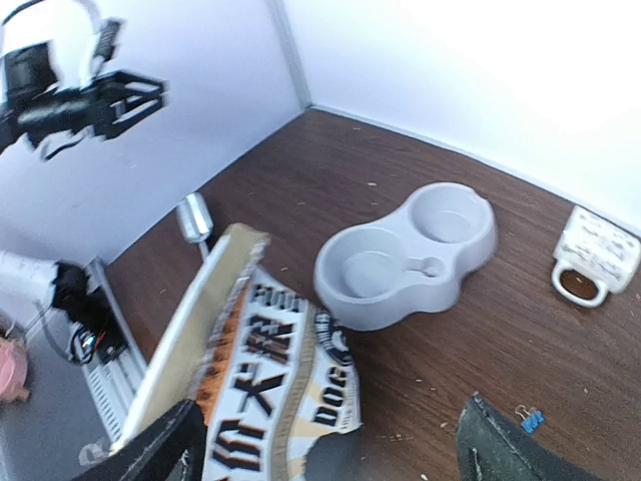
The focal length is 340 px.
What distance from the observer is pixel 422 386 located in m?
0.388

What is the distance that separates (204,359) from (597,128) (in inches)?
24.60

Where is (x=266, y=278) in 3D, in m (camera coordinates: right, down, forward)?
(-0.052, 0.035, 0.295)

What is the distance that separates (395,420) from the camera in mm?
368

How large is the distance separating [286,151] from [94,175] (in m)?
0.457

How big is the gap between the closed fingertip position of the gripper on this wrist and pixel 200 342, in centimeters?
15.0

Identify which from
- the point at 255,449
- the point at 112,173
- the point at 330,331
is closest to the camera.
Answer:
the point at 255,449

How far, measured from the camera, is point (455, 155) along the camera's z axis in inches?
25.60

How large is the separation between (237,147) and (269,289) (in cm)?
68.6

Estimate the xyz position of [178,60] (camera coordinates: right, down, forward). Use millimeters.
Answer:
(-334, -404, 653)

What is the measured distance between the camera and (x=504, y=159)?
60.7 cm

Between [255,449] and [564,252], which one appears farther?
[564,252]

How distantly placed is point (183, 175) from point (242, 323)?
654 mm

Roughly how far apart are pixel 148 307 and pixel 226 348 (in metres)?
0.427

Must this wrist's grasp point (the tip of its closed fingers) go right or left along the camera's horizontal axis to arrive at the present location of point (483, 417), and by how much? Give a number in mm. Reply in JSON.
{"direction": "right", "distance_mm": 41}

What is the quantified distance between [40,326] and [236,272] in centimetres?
73.0

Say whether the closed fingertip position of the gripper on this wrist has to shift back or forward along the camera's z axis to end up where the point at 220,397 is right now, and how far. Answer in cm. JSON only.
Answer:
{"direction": "forward", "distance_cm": 12.5}

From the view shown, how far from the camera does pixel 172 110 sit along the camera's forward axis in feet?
2.304

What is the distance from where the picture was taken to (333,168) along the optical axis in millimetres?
706

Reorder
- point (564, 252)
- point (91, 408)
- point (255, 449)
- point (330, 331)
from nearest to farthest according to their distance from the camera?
point (255, 449) → point (330, 331) → point (564, 252) → point (91, 408)

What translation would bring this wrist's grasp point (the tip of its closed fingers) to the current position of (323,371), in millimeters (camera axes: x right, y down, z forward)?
(-4, 58, 181)

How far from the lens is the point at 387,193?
620 mm

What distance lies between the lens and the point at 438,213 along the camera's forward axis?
21.48 inches

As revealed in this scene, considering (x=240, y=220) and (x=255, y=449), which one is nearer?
(x=255, y=449)

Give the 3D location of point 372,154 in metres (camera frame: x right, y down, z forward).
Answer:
(0.099, -0.178, 0.709)

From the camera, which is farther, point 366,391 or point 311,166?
point 311,166

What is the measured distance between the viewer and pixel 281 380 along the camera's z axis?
24.8cm
